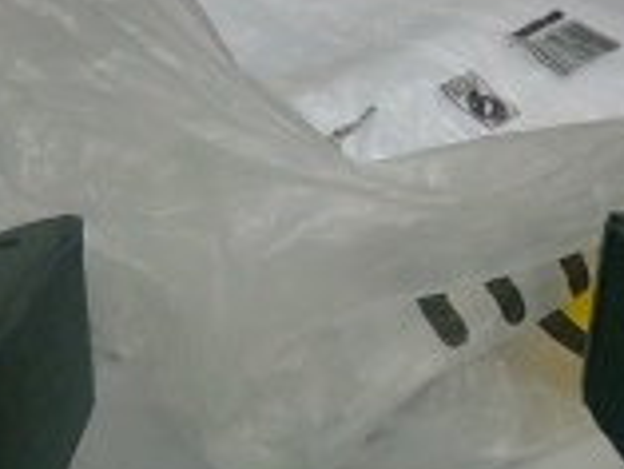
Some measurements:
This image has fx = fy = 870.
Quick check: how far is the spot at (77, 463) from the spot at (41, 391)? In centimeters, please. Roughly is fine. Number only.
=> 9
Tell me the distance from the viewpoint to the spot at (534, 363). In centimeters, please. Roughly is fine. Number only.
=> 18
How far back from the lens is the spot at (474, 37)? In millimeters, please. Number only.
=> 297
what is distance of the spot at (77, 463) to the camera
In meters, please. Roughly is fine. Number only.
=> 0.17
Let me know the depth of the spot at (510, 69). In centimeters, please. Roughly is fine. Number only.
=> 29
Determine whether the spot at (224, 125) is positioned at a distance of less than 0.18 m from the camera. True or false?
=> true
